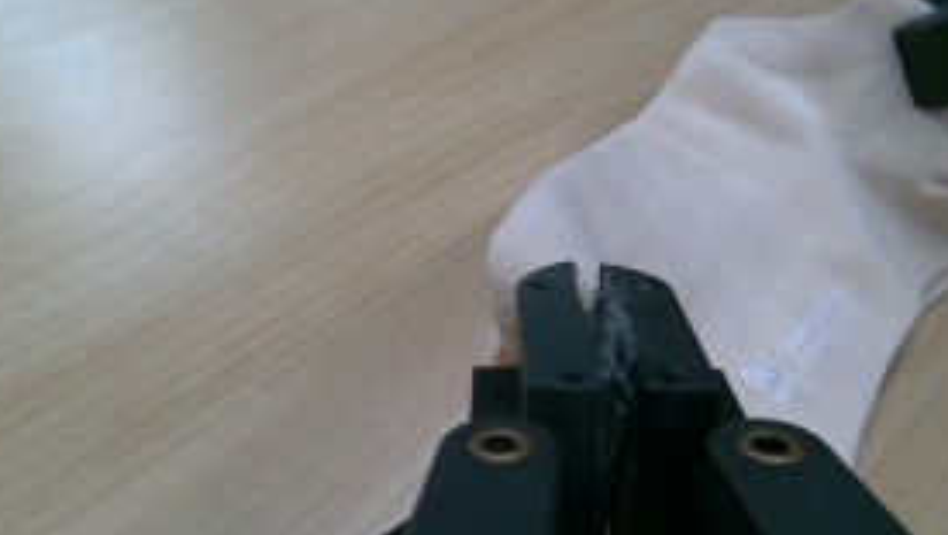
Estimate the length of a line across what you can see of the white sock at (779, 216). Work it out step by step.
Physical size ≈ 8.7 cm
Opposite edges: (639, 118), (918, 313)
Size in pixels = sqrt((918 - 639)^2 + (313 - 118)^2) = 340 px
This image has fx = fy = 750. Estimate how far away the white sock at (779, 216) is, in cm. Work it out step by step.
Depth = focal length * physical size / size in pixels = 750 * 8.7 / 340 = 19.2 cm
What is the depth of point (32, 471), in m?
0.143
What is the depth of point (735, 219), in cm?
18.8
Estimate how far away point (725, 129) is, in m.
0.200
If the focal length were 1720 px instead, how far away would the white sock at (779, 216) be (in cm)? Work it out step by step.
Depth = focal length * physical size / size in pixels = 1720 * 8.7 / 340 = 44.0 cm
